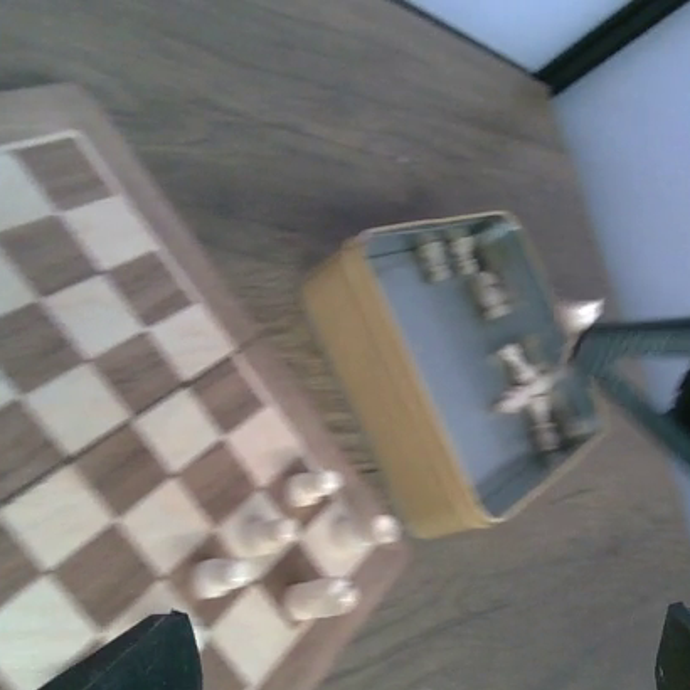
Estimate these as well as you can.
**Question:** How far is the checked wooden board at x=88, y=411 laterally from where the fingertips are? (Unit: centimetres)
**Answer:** 13.5 cm left or so.

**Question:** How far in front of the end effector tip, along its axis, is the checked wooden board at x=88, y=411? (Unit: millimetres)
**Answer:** 165 mm forward.

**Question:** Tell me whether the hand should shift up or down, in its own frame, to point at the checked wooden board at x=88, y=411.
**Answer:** Move the gripper down.

